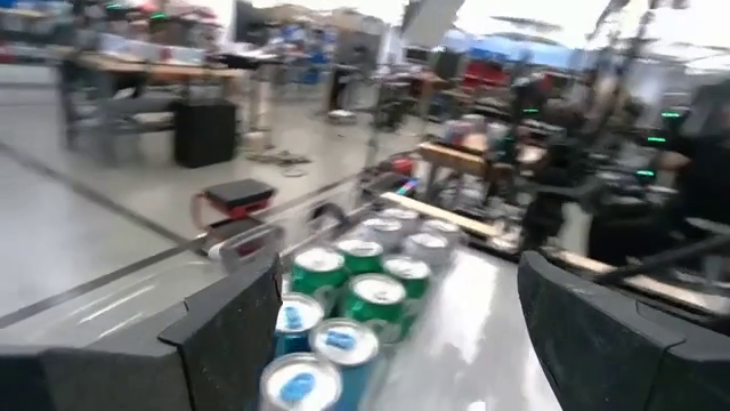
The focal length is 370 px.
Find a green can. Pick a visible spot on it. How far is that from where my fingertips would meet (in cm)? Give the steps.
Where the fingertips would meet: pixel (401, 273), depth ≈ 11.0 cm
Green can: pixel (376, 291), depth ≈ 38.9 cm
Forward = object depth − fingertip depth = 38.9 − 11.0 = 27.9 cm
Right of the fingertips ≈ 0.0 cm
Down from the fingertips ≈ 6.8 cm
Straight-line distance = √(forward² + right² + down²) = √(27.9² + 0.0² + 6.8²) = 28.7 cm
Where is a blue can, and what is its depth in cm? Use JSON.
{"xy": [343, 341], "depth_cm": 29.6}
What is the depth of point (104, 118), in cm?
316.3
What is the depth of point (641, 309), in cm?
7.1
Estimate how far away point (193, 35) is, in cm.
382.2
